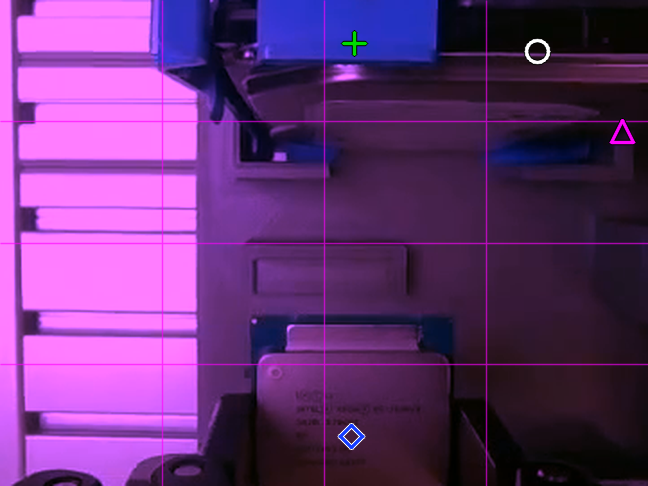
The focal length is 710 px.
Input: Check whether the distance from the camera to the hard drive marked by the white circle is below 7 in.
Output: yes
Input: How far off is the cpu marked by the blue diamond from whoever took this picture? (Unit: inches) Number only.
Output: 5.6
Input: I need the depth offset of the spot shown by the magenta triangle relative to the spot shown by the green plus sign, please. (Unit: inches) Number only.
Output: 4.5
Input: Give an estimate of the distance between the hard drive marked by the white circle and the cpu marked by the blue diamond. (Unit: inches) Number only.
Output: 3.2
